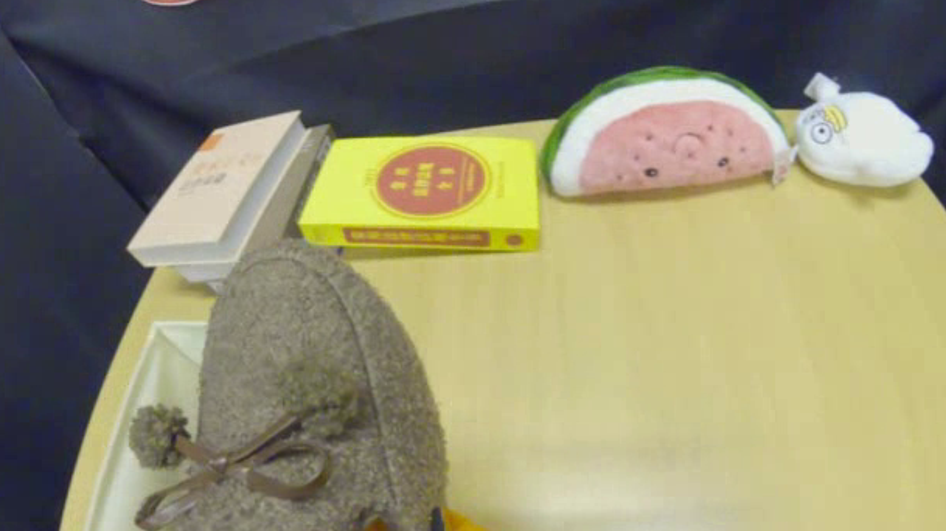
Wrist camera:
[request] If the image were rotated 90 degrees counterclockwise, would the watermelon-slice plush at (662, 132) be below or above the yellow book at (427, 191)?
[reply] above
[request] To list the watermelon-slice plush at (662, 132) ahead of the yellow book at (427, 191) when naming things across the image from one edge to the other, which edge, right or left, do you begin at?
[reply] right
